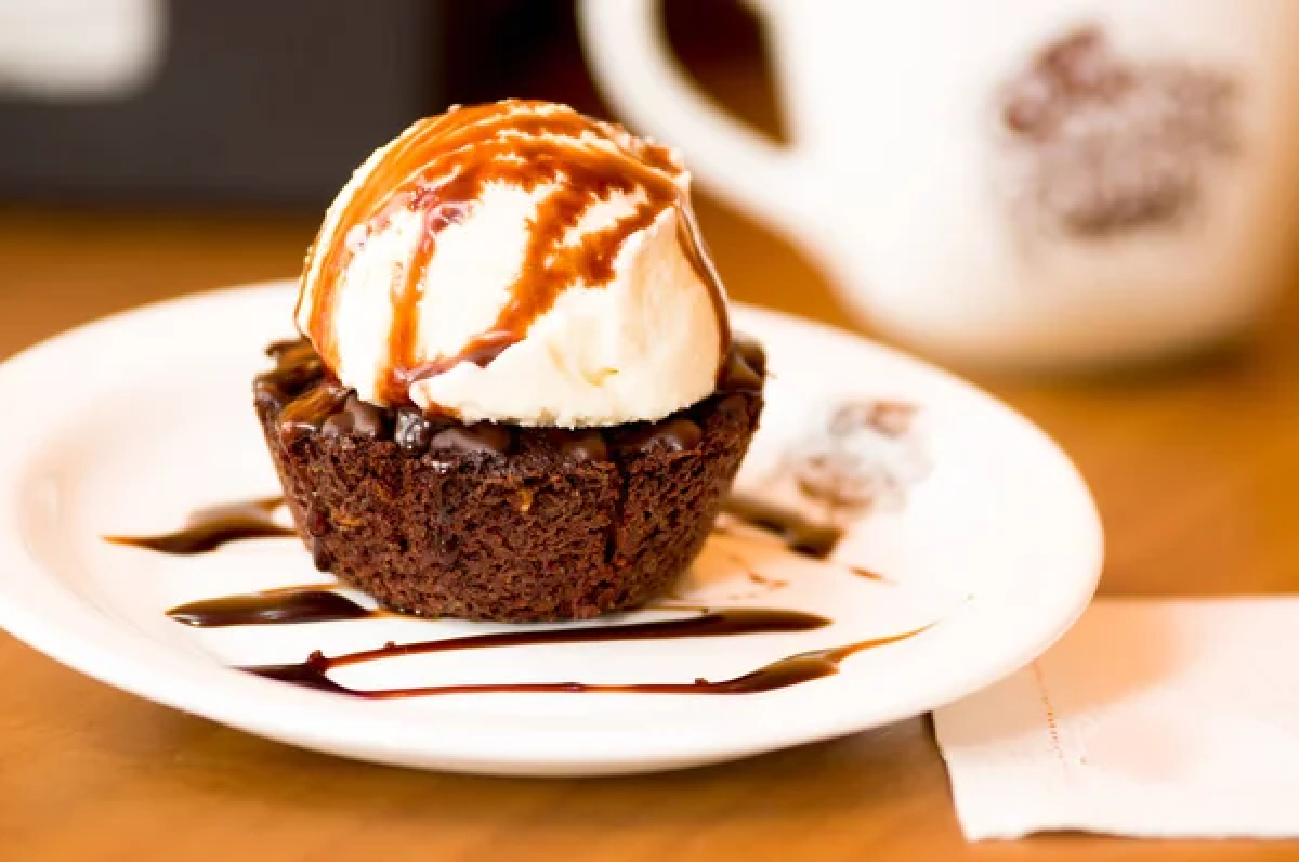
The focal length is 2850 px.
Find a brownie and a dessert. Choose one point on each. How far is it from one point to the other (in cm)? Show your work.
Brownie: pixel (501, 494), depth: about 42.8 cm
Dessert: pixel (509, 371), depth: about 42.3 cm
Gap in the image plane: about 1.8 cm
Depth gap = 42.8 - 42.3 = 0.5 cm
Straight-line distance = sqrt(gap in the image plane^2 + depth gap^2) = sqrt(1.8^2 + 0.5^2) = 1.9 cm
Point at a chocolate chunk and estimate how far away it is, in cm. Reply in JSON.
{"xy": [473, 438], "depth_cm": 42.3}
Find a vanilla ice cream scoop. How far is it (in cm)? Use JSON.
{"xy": [518, 271], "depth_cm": 42.6}
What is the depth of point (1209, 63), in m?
0.535
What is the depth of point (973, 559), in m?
0.456
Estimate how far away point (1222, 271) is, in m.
0.557
